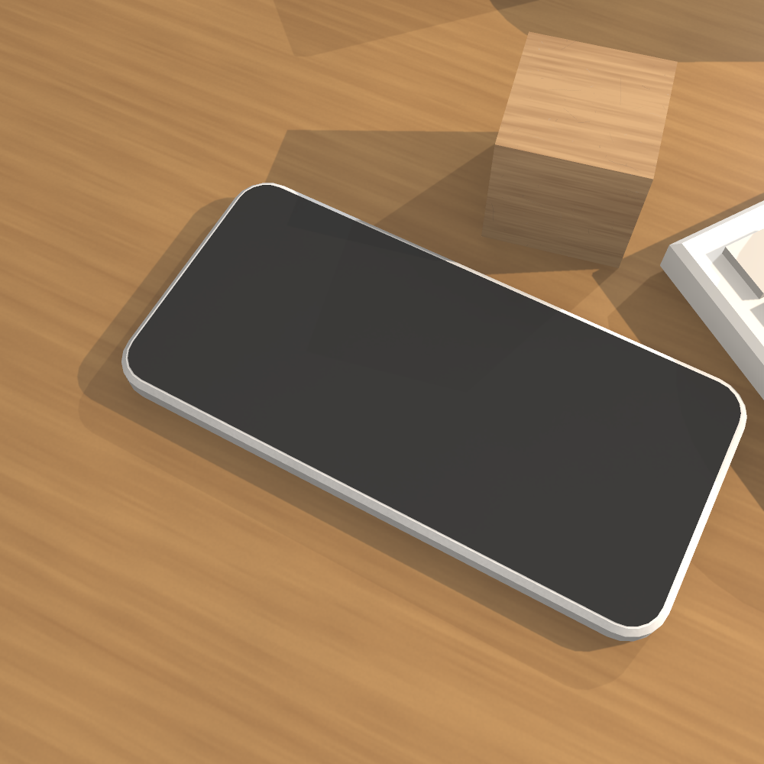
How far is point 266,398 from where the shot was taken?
0.241 meters

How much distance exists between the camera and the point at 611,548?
0.223 meters

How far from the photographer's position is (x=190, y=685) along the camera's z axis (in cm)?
21.8

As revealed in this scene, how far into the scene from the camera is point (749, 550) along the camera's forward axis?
23.1 cm

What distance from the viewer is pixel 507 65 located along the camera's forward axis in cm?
30.0

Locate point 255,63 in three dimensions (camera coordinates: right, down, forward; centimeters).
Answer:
(-4.0, -10.1, 30.1)

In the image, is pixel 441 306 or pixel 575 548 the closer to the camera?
pixel 575 548

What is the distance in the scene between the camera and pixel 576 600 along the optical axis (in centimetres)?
21.8

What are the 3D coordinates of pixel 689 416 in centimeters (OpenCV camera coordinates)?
(7.7, 0.9, 23.8)

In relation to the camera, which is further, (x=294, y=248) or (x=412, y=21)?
(x=412, y=21)

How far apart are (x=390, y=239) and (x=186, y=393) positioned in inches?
2.74

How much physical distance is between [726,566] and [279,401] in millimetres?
116

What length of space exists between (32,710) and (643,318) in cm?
18.1

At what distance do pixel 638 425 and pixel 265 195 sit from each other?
0.120 meters

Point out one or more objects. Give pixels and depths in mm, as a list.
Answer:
- block (577,148): 236 mm

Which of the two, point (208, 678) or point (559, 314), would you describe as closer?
point (208, 678)

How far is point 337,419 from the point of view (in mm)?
238

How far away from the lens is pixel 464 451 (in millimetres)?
234
